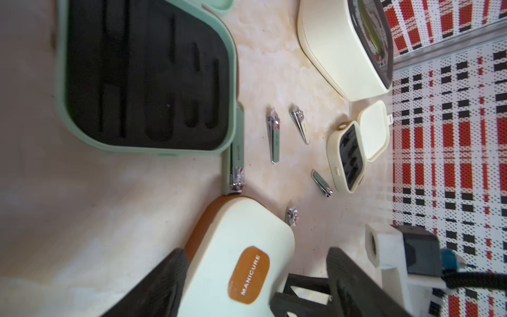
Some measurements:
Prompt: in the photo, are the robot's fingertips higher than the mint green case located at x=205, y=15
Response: no

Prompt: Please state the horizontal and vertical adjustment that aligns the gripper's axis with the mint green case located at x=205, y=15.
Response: 1.5 inches to the left / 4.6 inches up

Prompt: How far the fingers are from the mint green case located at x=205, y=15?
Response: 6.5 inches

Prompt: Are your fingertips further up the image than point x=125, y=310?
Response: yes

